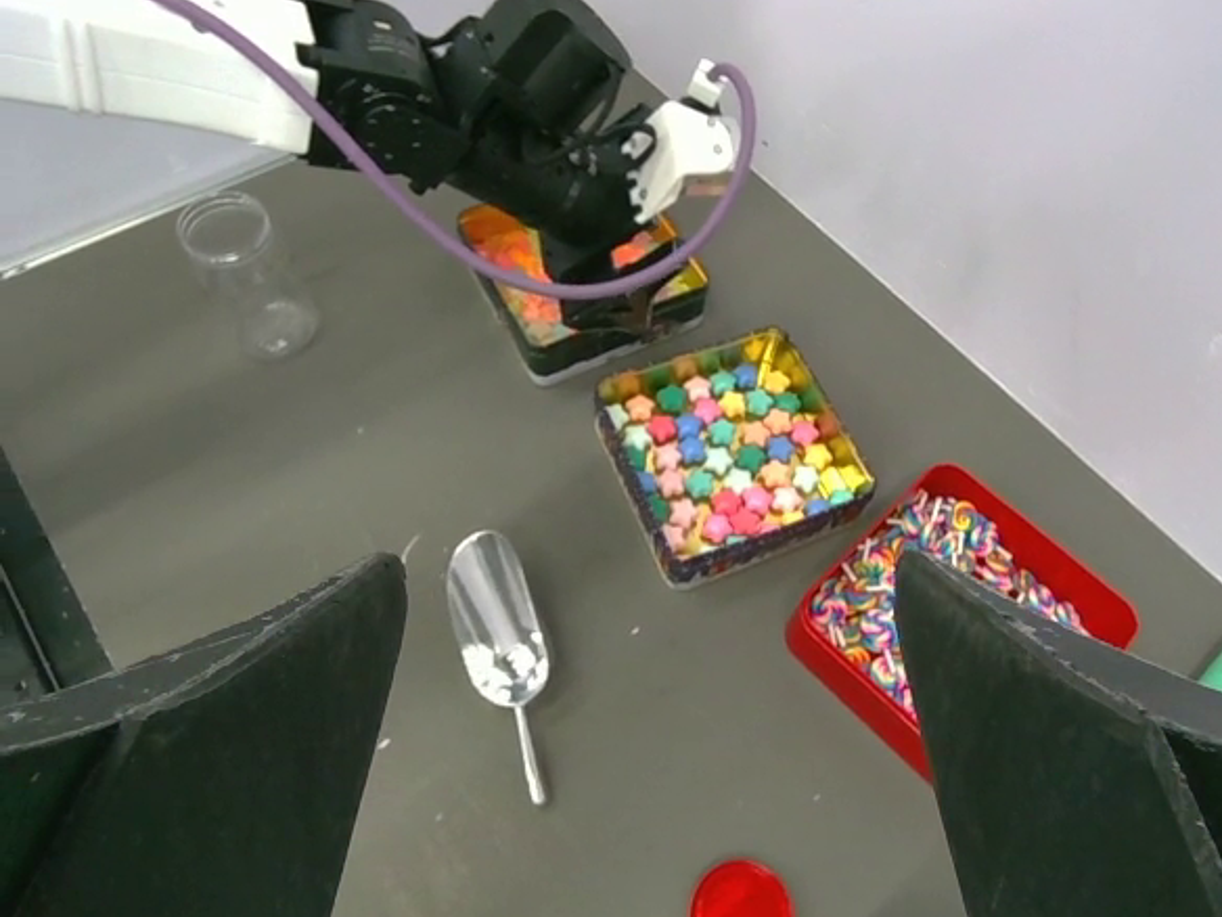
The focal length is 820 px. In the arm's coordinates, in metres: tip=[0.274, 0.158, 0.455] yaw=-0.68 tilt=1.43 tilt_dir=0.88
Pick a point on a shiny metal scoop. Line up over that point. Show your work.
Shiny metal scoop: pixel (505, 652)
Going straight down, the gripper lands at: (581, 853)
Error right in the picture ≈ -0.058 m
Error up in the picture ≈ 0.118 m
Picture right, in the arm's axes = (cos(yaw), sin(yaw)) = (cos(-0.68), sin(-0.68)) = (0.778, -0.629)
Picture up, in the arm's axes = (-sin(yaw), cos(yaw)) = (0.629, 0.778)
Move = error right × picture right + error up × picture up = -0.058 × (0.778, -0.629) + 0.118 × (0.629, 0.778) = (0.029, 0.128) m
New position = tip + move = (0.274, 0.158) + (0.029, 0.128) = (0.303, 0.286) m
Length of the move = √(0.029² + 0.128²) = 0.131 m
Lined up before moving (within 0.02 m)? 0.131 ≥ 0.02, so no
